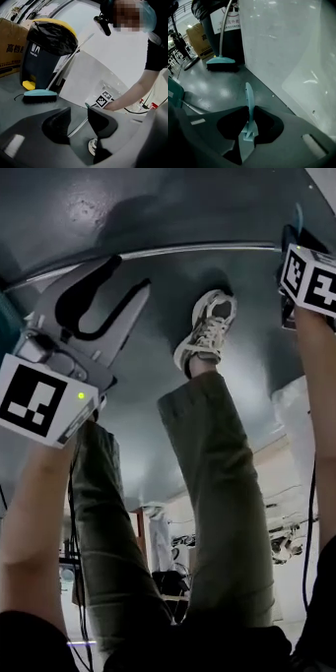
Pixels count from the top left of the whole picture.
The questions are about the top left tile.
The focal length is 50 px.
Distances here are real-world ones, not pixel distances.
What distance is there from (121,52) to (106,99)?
0.751 m

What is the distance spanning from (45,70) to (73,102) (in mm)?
436

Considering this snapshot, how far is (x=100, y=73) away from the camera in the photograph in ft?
1.410

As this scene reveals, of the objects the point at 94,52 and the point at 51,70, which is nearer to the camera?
the point at 51,70

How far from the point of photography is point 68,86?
45.8cm

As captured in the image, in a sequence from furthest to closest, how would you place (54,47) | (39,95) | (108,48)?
(108,48) > (39,95) > (54,47)

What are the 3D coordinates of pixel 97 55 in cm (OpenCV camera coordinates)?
(17.6, -35.3, 55.4)

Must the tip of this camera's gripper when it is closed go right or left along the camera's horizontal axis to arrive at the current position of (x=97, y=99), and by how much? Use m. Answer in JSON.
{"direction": "right", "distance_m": 0.081}

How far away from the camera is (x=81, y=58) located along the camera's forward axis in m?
0.372

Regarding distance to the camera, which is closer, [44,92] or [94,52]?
[44,92]

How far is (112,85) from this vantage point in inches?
19.22

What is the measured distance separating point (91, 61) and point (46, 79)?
0.367m

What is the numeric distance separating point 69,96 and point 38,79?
334 mm

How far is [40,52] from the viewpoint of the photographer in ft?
0.615

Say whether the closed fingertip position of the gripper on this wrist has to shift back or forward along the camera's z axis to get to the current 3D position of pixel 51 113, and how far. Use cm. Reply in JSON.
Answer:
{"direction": "back", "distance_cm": 4.8}

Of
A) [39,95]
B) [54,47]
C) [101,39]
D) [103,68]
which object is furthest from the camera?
[101,39]

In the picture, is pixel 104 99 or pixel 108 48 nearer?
pixel 104 99

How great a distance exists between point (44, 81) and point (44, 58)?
0.156 meters

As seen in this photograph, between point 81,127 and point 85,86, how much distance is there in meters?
0.365

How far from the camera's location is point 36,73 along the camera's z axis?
0.237 metres

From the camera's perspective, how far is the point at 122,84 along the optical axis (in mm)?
495

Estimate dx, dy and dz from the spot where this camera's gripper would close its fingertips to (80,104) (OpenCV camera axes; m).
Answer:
(-0.041, 0.184, 0.445)

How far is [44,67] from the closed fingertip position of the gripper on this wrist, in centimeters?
30.6

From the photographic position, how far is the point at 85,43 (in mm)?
483

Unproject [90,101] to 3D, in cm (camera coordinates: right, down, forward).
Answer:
(7.4, 19.7, 55.0)

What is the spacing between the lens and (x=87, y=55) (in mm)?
366

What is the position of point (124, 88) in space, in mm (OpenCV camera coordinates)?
(495, 58, 519)
